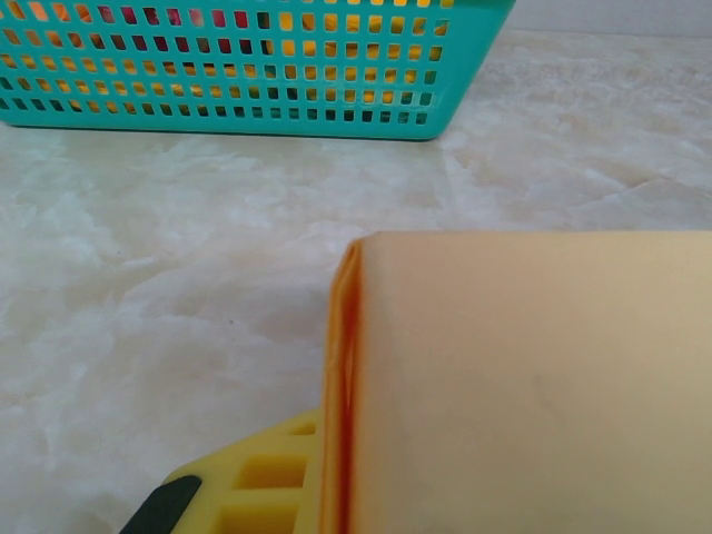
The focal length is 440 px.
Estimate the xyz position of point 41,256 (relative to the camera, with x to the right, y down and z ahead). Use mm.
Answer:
(-139, -6, 196)

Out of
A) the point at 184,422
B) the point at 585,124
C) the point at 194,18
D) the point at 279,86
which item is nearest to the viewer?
the point at 184,422

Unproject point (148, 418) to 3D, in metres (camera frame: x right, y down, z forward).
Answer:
(-0.067, 0.050, 0.147)

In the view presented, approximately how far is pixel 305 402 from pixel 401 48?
0.570 ft

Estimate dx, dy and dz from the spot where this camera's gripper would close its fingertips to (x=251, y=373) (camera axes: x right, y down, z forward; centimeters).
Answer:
(-3.6, 0.3, 6.6)

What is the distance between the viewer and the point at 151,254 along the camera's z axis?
19.9 cm

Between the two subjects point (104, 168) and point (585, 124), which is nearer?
point (104, 168)

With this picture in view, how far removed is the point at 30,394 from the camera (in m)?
0.15

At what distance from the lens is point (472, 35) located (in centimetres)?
21.0

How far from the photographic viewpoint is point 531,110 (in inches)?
12.22

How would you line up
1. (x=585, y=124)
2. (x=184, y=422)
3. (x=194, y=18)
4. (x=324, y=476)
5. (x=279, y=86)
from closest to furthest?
(x=324, y=476) → (x=184, y=422) → (x=194, y=18) → (x=279, y=86) → (x=585, y=124)

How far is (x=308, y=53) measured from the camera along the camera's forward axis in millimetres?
222

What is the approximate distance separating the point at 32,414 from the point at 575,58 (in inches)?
17.86

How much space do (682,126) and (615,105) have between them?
0.05 metres

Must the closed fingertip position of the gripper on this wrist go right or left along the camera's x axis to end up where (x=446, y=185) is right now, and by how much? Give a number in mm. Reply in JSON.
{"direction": "right", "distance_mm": 54}

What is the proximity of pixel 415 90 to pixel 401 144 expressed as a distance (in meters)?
0.04

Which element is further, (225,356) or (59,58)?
(59,58)

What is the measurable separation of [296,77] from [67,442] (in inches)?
7.60

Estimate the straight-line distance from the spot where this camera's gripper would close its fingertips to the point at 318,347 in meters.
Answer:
0.07

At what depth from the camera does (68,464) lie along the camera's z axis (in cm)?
13.5

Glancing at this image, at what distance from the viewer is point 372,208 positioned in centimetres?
22.8

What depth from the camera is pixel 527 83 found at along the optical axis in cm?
34.2

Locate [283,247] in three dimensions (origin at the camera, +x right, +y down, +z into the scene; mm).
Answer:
(-31, -11, 205)

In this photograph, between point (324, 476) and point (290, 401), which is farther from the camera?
point (290, 401)

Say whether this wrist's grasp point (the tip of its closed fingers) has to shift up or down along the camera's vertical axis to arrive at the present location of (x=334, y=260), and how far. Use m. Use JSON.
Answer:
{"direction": "up", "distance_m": 0.039}

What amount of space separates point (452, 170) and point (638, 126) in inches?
6.09

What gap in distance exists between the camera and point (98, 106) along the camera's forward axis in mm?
250
